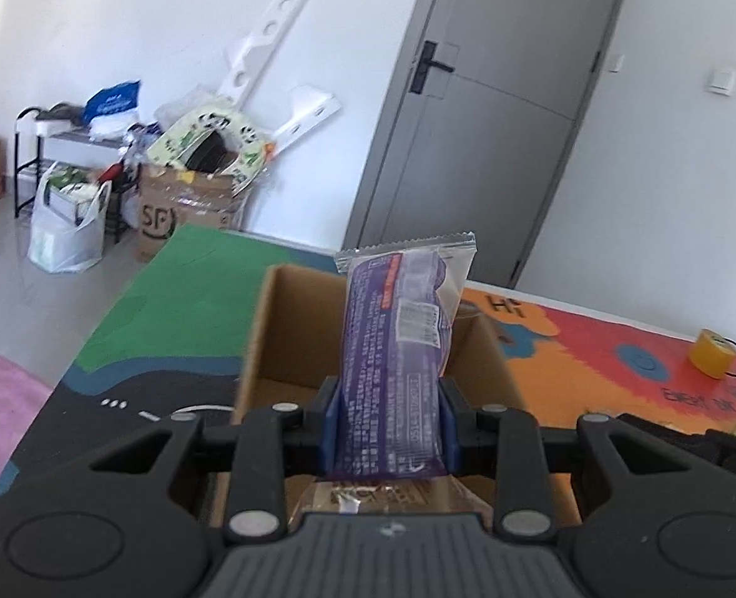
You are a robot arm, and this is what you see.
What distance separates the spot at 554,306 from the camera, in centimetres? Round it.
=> 64 cm
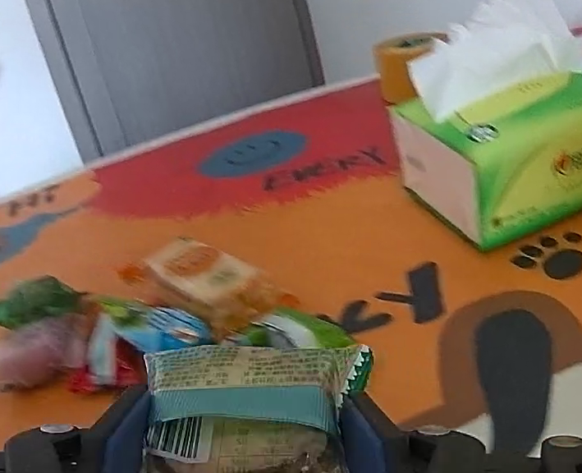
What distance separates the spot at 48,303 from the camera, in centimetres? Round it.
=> 32 cm
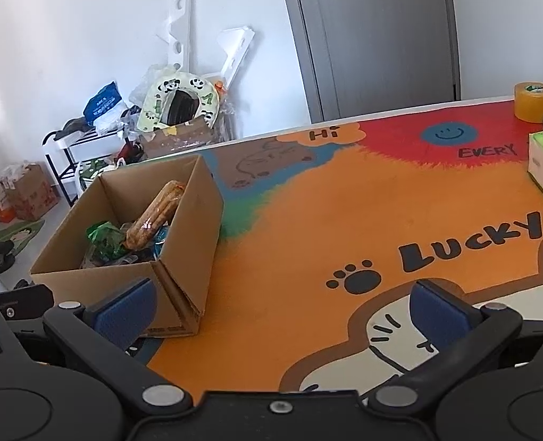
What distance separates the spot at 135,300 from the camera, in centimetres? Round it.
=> 12 cm
